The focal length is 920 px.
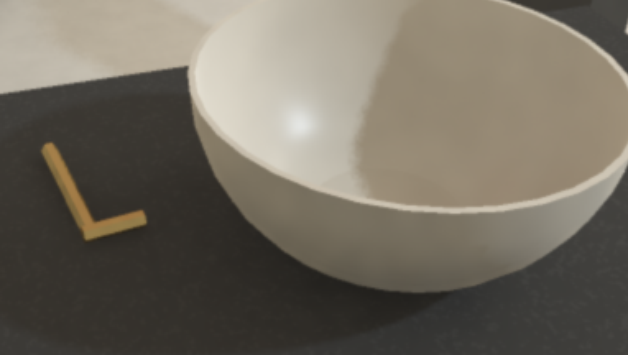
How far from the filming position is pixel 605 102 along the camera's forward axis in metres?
0.43

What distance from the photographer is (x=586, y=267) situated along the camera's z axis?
439mm

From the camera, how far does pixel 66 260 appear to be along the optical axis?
414 mm

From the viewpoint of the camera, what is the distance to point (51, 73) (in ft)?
6.66

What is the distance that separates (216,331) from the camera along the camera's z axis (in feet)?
1.27

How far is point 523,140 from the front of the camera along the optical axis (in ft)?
1.53

